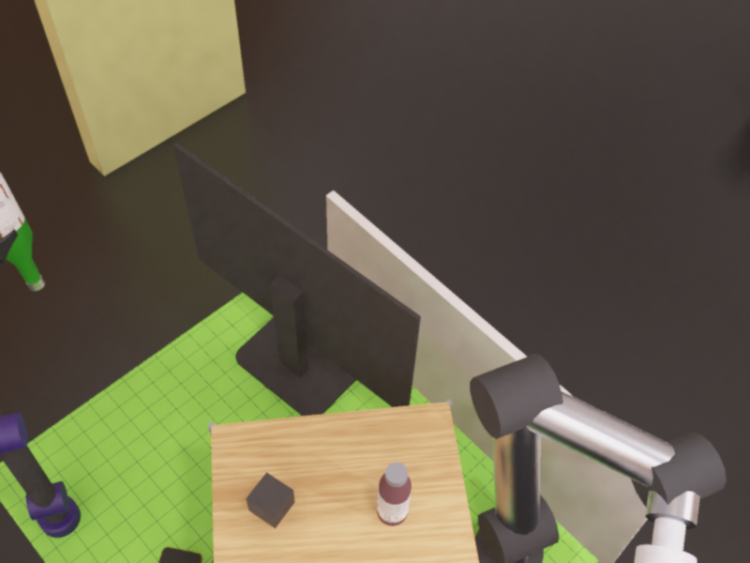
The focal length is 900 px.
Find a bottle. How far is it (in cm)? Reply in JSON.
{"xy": [394, 494], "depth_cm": 121.1}
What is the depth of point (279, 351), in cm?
173.2
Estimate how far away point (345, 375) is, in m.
1.76
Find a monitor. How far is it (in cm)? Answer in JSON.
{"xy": [300, 300], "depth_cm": 155.2}
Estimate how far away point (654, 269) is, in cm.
300.9
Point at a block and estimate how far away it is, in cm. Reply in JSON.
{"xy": [270, 500], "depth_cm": 126.6}
